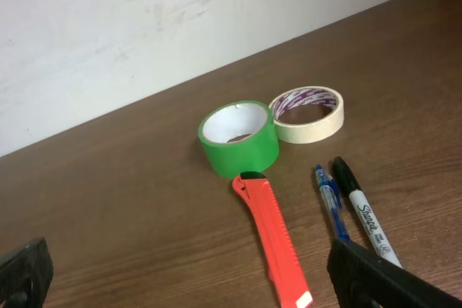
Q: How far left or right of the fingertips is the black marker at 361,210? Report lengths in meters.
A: 0.143 m to the right, roughly.
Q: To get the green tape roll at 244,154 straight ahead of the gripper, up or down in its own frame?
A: In the gripper frame, the vertical direction toward the green tape roll at 244,154 is down.
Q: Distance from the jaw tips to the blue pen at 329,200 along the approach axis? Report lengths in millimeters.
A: Approximately 153 mm.
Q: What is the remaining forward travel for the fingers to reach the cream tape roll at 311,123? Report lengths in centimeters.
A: 24.3 cm or so.
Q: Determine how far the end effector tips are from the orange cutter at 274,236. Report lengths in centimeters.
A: I'd put it at 18.6 cm.
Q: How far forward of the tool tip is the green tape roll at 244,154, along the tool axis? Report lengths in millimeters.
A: Around 215 mm forward.
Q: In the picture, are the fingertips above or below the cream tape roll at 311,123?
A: In the picture, the fingertips are below the cream tape roll at 311,123.
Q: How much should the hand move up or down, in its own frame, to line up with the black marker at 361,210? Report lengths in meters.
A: The up/down move of the end effector in its own frame that lines it up with the black marker at 361,210 is 0.082 m down.
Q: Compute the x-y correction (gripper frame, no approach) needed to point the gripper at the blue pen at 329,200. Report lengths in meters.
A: Aligning the claw with the blue pen at 329,200 in the gripper's frame takes 0.127 m to the right and 0.087 m down.
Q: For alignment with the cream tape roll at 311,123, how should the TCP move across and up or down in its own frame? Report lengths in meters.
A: You'd move 0.136 m to the right and 0.044 m down.
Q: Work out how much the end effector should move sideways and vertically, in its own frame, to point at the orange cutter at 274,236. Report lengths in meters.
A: To line the gripper up with the orange cutter at 274,236 in its own frame, it should move 0.073 m to the right and 0.111 m down.
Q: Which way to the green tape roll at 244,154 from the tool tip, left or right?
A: Right.
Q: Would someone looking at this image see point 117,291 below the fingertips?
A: Yes.
